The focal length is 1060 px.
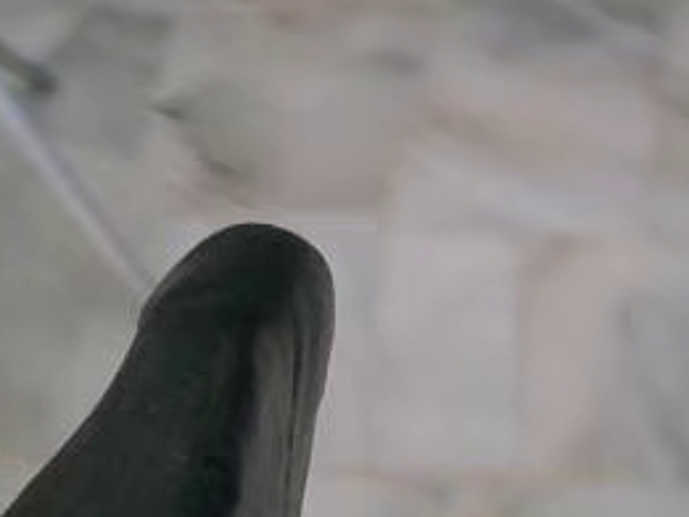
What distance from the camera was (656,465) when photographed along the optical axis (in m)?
0.85

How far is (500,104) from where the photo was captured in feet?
3.55

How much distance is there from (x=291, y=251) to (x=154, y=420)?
0.04 meters

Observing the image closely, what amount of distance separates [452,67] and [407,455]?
436mm

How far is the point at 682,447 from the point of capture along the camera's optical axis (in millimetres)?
851

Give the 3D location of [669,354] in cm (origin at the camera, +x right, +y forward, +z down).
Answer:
(28.0, 89.0, 8.3)

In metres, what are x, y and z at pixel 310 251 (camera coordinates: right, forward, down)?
(-0.003, 0.105, -0.001)

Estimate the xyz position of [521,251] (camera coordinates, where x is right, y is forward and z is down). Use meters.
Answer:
(0.166, 0.980, -0.006)

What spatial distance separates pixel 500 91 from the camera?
1090 millimetres

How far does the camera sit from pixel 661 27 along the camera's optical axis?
1073mm

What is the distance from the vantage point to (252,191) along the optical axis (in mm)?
1110

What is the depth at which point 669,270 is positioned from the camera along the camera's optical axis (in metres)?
0.93

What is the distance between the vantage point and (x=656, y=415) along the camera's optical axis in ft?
2.85

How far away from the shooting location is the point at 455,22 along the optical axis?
3.818 ft
